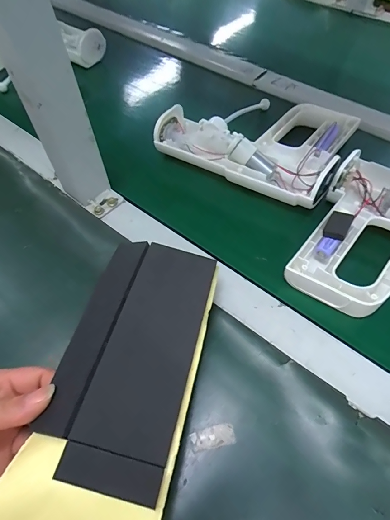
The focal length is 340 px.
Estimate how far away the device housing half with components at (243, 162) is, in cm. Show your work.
Edges: (162, 114), (335, 173)
True size ≈ 22.7 cm
Size in pixels = √((335 − 162)² + (173 − 114)²) = 183 px
Depth = focal length × true size ÷ size in pixels = 340 × 22.7 ÷ 183 = 42.2 cm
